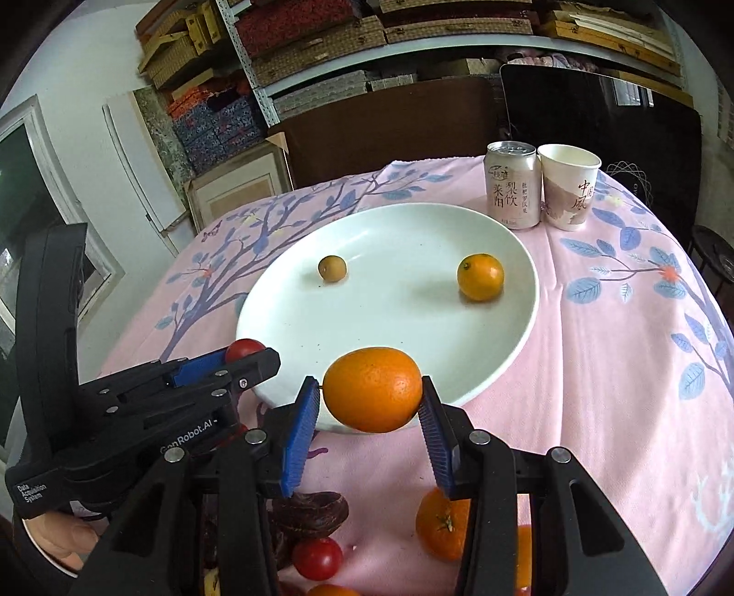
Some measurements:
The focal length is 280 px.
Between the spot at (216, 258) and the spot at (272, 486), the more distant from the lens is the spot at (216, 258).
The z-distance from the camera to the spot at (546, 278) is 216mm.
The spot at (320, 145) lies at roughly 973mm from the camera.
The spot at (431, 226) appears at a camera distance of 288mm.
